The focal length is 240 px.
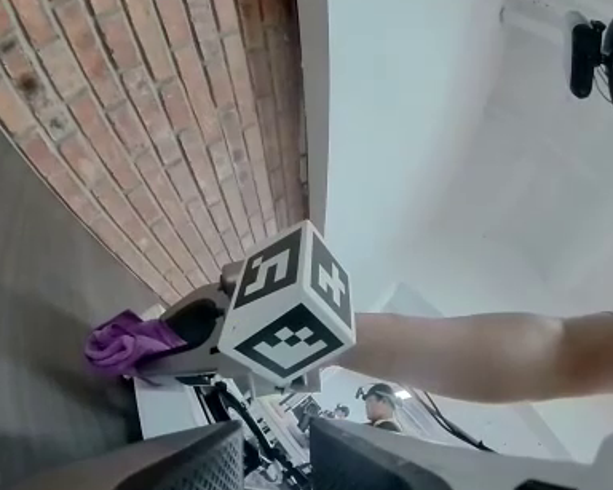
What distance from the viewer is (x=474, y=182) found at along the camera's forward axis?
1.977 m

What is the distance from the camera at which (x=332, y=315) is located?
5.38 inches

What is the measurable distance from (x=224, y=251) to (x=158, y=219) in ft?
0.966

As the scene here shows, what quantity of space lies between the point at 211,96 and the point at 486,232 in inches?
96.74

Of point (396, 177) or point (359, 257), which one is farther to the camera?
point (359, 257)

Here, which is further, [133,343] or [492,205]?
[492,205]

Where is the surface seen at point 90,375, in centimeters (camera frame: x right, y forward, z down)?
(-22.9, 17.0, 12.7)

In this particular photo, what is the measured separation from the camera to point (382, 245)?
5.330ft

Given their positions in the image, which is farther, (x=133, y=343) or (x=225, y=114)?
(x=225, y=114)

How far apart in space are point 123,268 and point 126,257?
0.040 metres

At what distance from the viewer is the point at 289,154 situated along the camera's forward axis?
0.837m

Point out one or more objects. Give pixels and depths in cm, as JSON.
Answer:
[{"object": "cloth", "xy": [123, 340], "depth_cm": 15.9}]

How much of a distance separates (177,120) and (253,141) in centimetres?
23.4

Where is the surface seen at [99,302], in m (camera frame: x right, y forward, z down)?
(-0.336, 0.304, 0.077)

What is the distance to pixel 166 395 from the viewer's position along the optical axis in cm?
19.3

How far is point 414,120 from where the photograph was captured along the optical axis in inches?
39.02

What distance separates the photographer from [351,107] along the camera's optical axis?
70.6cm

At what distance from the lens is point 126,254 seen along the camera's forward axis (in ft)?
1.893
